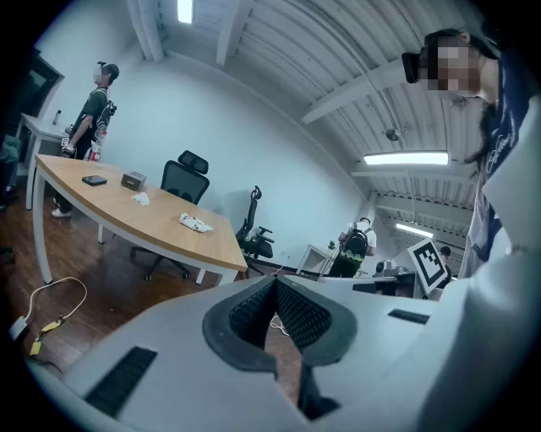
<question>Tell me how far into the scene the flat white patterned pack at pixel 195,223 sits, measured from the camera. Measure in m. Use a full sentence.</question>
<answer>Measured from the camera, the flat white patterned pack at pixel 195,223 is 0.557 metres away.</answer>
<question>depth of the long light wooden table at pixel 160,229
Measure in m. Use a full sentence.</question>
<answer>The estimated depth of the long light wooden table at pixel 160,229 from the camera is 0.380 metres.</answer>
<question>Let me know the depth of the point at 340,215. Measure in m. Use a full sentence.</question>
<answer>The z-distance from the camera to the point at 340,215 is 3.069 metres.</answer>
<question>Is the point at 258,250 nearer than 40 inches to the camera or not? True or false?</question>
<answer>false</answer>
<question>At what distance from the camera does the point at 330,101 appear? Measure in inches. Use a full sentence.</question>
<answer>The depth of the point at 330,101 is 53.5 inches.</answer>
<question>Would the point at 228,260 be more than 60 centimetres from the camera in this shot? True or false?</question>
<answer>false</answer>
